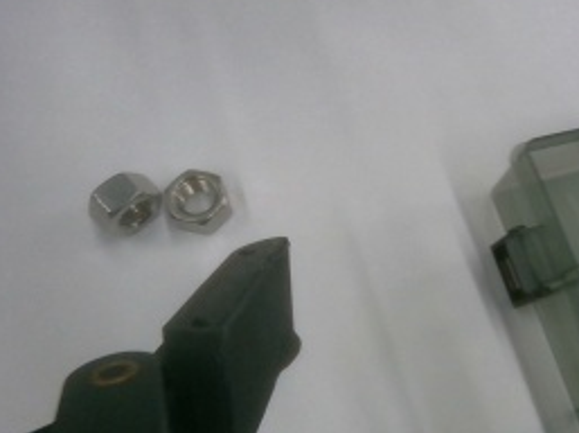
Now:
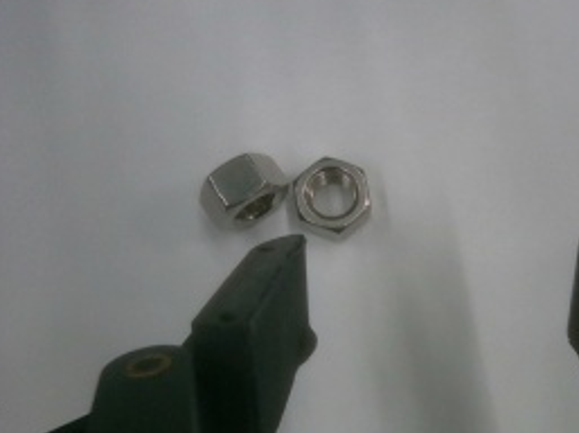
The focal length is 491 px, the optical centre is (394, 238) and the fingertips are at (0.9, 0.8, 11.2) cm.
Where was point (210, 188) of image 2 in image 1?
[95, 202]
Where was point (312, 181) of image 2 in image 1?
[179, 189]
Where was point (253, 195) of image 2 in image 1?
[130, 202]
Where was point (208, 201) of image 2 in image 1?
[96, 214]
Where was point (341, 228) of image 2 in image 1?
[204, 222]
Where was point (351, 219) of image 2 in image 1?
[211, 214]
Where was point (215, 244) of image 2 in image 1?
[108, 250]
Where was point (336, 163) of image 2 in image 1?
[197, 173]
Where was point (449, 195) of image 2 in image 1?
[293, 188]
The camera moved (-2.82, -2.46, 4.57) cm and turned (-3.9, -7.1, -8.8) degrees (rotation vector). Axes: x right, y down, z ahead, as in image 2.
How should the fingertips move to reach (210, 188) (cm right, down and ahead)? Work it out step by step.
Same point in image 1: (95, 202)
Lens distortion: small
With the camera's turn undone = (95, 202) rotated by (3.9, 7.1, 8.8) degrees = (181, 133)
Shift in y = 133 - 188 = -55 px
Pixels from centre = 133 - 238 = -105 px
Depth = (focal length * move down - pixels from centre * move ahead) / shift = (491 * (-2.46) - (-105) * 4.57) / (-55) = (-1207.86 - (-479.85)) / (-55) = -728.01 / (-55) = 13.2 cm
Right of the camera = (x - centre x) * depth / focal length = (210 - 394) * 13.2 / 491 = -4.9 cm
Down from the camera = (y - centre y) * depth / focal length = (188 - 238) * 13.2 / 491 = -1.3 cm
From the fingertips = (right, down, depth) - fingertips = (-4.9, -1.3, 13.2) - (0.9, 0.8, 11.2) = (-5.8, -2.1, 2.0) cm
Would the fingertips close on that exact spot? no
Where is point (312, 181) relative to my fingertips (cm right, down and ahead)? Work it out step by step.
Same point in image 1: (179, 189)
Lens distortion: small
With the camera's turn undone = (179, 189) rotated by (3.9, 7.1, 8.8) degrees = (258, 131)
Shift in x = 258 - 312 = -54 px
Pixels from centre = 258 - 394 = -136 px
Depth = (focal length * move right - pixels from centre * move ahead) / shift = (491 * (-2.82) - (-136) * 4.57) / (-54) = (-1384.62 - (-621.52)) / (-54) = -763.1 / (-54) = 14.1 cm
Right of the camera = (x - centre x) * depth / focal length = (312 - 394) * 14.1 / 491 = -2.4 cm
Down from the camera = (y - centre y) * depth / focal length = (181 - 238) * 14.1 / 491 = -1.6 cm
From the fingertips = (right, down, depth) - fingertips = (-2.4, -1.6, 14.1) - (0.9, 0.8, 11.2) = (-3.3, -2.4, 2.9) cm
Would the fingertips close on that exact spot? no
